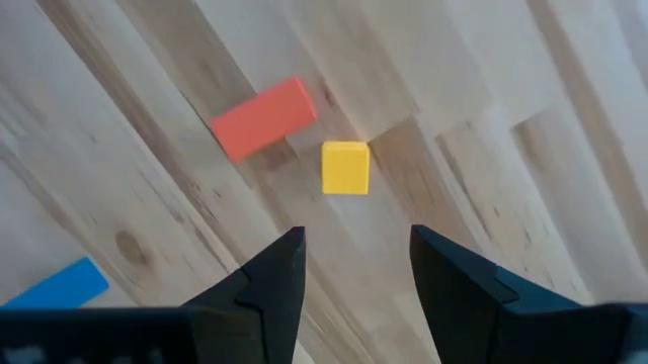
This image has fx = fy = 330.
Q: how much do we shift the wrist sideways to center the fingers on the yellow cube
Give it in m. Reply in plain English.
A: That's 0.001 m to the left.
Q: the depth at the yellow cube? Give it in m. Reply in plain English.
A: About 0.207 m from the camera.
